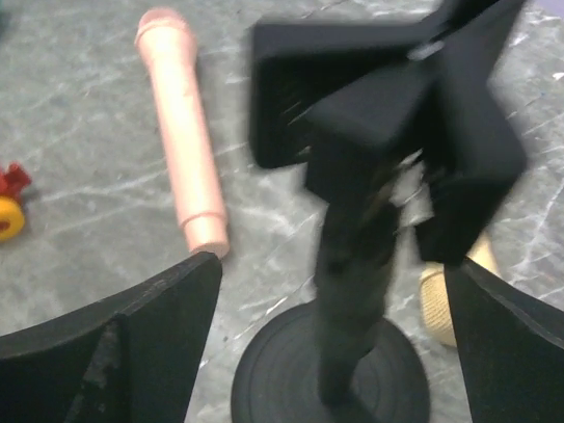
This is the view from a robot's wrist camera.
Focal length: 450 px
1. what is distance of the spot at [101, 79] to the camera
(A) 89.5 cm
(B) 414.7 cm
(C) 41.6 cm
(D) 192.6 cm
C
2. Which one's nearer, the spot at [153, 407] or the spot at [365, 47]?
(A) the spot at [365, 47]
(B) the spot at [153, 407]
A
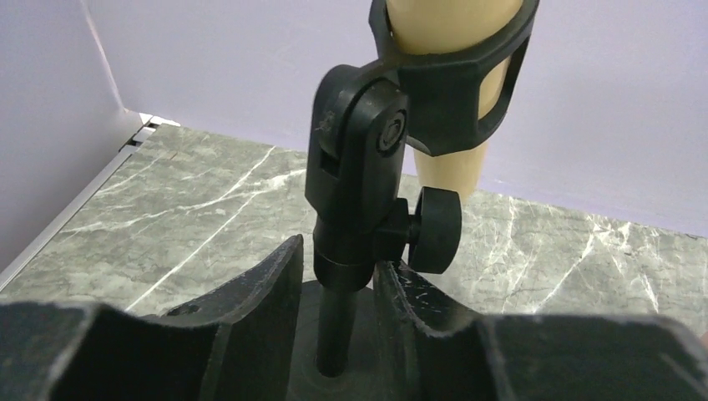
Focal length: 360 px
3. what is distance of the spot at [599, 172] to the camera
(A) 30.3 cm
(B) 19.4 cm
A
4. Which one's nearer, the spot at [543, 94] or the spot at [394, 302]?
(A) the spot at [394, 302]
(B) the spot at [543, 94]
A
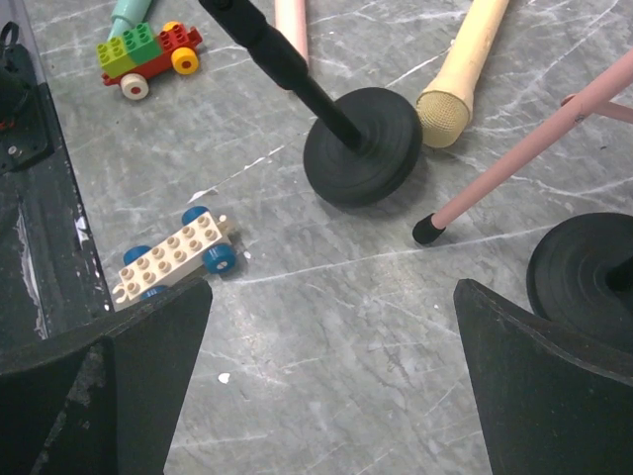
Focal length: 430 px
5. what is distance of the spot at [313, 383] to the camera
(A) 33.8 cm
(B) 18.1 cm
(C) 63.1 cm
(D) 9.7 cm
A
6. Which one's nearer, the spot at [509, 160] or the spot at [30, 76]?
(A) the spot at [30, 76]
(B) the spot at [509, 160]
B
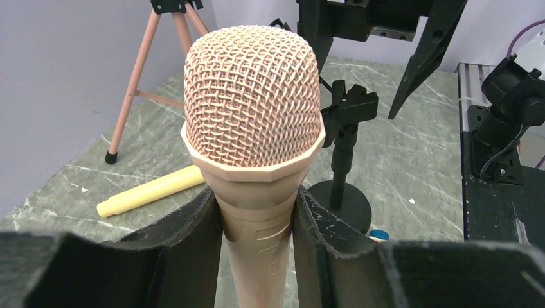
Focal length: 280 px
7. what is distance of the spot at [358, 13] to the camera
(A) 53.2 cm
(B) 27.0 cm
B
8. Which one's nearer, the spot at [452, 217] or the spot at [40, 123]?
(A) the spot at [452, 217]
(B) the spot at [40, 123]
A
